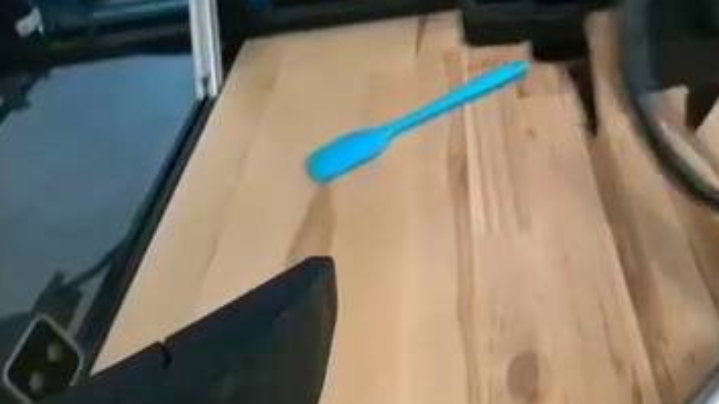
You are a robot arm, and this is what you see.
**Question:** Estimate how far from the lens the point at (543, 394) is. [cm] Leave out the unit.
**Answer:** 32.9

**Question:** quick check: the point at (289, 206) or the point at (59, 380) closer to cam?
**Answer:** point at (59, 380)

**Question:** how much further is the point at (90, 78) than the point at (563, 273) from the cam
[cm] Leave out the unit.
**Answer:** 35.7

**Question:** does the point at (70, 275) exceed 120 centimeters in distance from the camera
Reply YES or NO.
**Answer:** NO

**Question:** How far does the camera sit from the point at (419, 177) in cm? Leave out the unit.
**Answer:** 48.4

